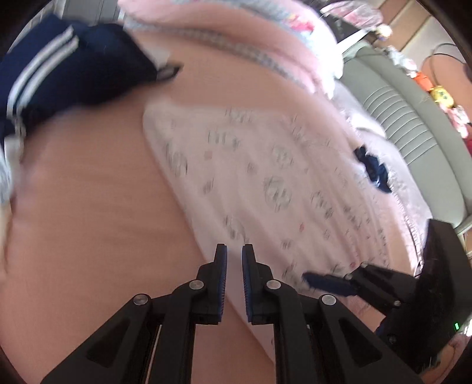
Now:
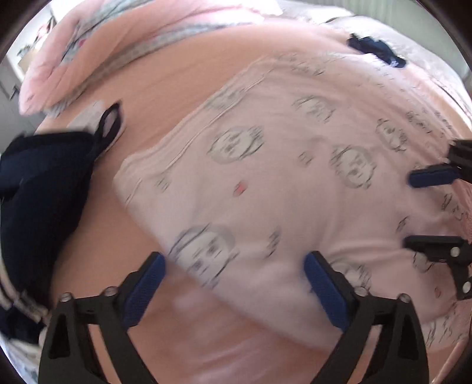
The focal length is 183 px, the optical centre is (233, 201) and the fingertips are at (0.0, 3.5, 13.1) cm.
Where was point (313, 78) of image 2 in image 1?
[298, 145]
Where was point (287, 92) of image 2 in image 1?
[273, 138]
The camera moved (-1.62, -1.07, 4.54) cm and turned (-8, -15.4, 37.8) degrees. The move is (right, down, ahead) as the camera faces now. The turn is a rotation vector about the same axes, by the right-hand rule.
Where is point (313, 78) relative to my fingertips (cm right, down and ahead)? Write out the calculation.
In image 1: (298, 145)
Lens distortion: too large to triangulate
Depth ≈ 15.0 cm
Right of the camera ≈ 8.6 cm
Down from the camera ≈ -13.3 cm
From the fingertips = (right, down, depth) − fingertips = (8.6, -13.3, 15.0) − (0.0, 3.5, 13.1) = (8.6, -16.8, 1.9) cm
Would the fingertips close on that exact spot? no
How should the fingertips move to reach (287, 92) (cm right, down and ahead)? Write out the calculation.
In image 1: (273, 138)
Lens distortion: too large to triangulate
Depth ≈ 14.2 cm
Right of the camera ≈ 5.0 cm
Down from the camera ≈ -10.1 cm
From the fingertips = (right, down, depth) − fingertips = (5.0, -10.1, 14.2) − (0.0, 3.5, 13.1) = (5.0, -13.6, 1.1) cm
Would the fingertips close on that exact spot? no
